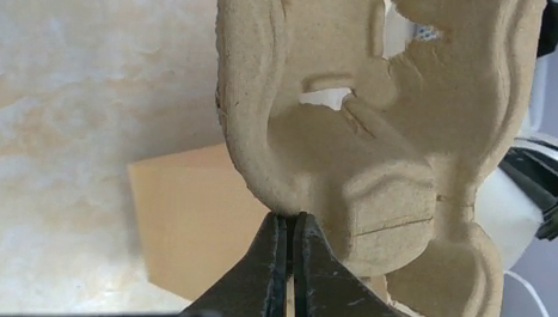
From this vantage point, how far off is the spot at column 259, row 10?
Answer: 4.8 inches
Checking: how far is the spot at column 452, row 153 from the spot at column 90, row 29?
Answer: 16.2 inches
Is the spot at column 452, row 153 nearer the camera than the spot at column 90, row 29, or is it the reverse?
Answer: The spot at column 452, row 153
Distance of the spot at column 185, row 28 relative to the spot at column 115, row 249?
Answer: 9.3 inches
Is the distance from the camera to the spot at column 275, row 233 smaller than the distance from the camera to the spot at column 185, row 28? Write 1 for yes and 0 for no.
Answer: 1
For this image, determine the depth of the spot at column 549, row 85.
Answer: 35.8 inches
